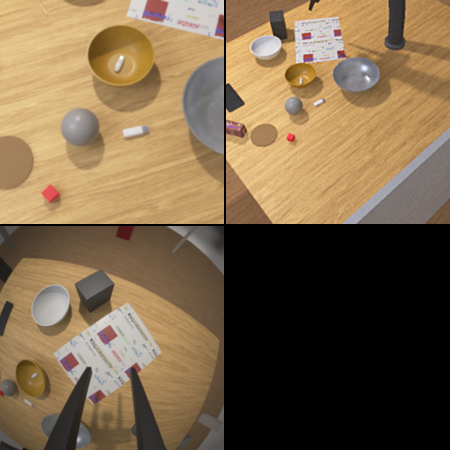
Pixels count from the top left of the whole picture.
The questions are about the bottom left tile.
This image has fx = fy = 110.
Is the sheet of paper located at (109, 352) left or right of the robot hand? left
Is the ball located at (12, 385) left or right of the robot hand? left
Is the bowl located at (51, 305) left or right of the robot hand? left
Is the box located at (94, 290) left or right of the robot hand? left
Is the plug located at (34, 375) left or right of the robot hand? left
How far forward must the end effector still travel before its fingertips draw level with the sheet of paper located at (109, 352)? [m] 0.167 metres
